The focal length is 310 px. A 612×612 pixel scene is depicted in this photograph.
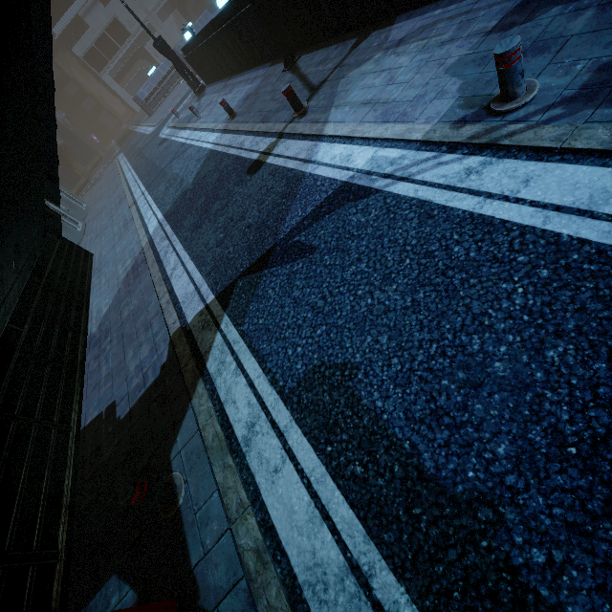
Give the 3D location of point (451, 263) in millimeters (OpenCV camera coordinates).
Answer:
(1399, -408, 2936)

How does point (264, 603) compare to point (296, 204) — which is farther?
point (296, 204)

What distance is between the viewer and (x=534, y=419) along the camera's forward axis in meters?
2.02

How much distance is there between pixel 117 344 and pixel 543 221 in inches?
303

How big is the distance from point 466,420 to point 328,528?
1381 millimetres

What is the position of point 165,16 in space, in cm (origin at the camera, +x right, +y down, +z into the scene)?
(-2176, -4493, 4753)

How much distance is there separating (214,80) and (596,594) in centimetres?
2203

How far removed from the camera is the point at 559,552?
1.68 metres

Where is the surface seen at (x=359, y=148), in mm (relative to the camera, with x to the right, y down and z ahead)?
(861, -2552, 4965)

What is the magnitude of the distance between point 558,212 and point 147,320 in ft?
22.3

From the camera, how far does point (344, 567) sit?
7.38ft

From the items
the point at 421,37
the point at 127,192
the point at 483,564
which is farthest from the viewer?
the point at 127,192

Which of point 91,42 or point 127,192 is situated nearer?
point 127,192

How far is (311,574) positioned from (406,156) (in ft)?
15.3

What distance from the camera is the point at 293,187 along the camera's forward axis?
18.4ft

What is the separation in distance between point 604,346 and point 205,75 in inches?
862

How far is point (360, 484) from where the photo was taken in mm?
2459

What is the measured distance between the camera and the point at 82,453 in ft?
17.5

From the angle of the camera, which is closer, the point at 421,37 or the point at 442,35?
the point at 442,35

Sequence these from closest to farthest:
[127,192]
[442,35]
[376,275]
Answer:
1. [376,275]
2. [442,35]
3. [127,192]

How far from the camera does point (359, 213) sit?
4121mm

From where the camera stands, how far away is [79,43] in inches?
1745

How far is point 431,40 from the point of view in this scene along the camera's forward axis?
5207mm
